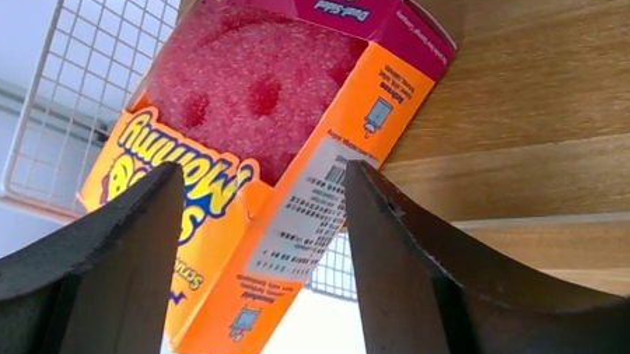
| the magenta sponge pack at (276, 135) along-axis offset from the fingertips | 2.2 cm |
